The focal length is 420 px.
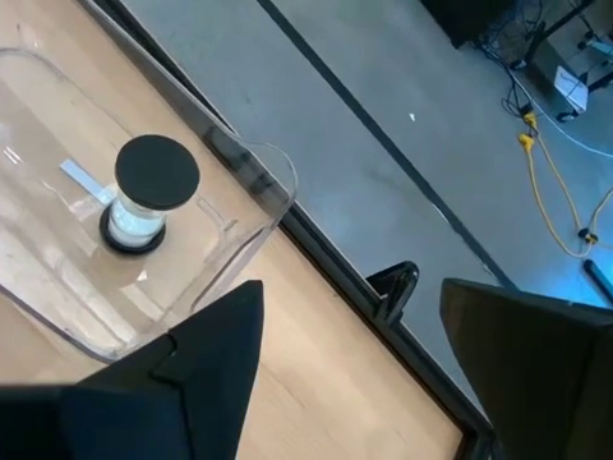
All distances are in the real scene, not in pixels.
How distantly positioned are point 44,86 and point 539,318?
382 millimetres

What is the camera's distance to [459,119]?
219.7 cm

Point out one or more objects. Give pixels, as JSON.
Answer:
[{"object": "clear bin", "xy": [64, 294]}]

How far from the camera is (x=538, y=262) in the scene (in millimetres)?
2107

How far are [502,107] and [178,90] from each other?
2545 millimetres

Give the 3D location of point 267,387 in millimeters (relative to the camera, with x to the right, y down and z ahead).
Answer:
(-31, 127, 336)

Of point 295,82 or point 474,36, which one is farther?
point 474,36

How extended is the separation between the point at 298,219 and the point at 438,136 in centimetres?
185.6

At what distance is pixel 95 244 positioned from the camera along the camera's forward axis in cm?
31.0

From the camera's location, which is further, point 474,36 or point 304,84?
point 474,36

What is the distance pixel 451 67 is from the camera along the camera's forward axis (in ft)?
7.71

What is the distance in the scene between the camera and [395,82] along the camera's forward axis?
6.684ft

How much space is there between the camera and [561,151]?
2.67 m

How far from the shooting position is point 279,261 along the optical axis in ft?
1.25

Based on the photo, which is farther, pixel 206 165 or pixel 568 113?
pixel 568 113

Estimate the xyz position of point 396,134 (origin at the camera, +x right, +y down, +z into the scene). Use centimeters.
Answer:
(41.7, -44.0, 190.3)

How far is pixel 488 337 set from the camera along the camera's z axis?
0.08 m

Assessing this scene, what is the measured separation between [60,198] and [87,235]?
0.03 metres
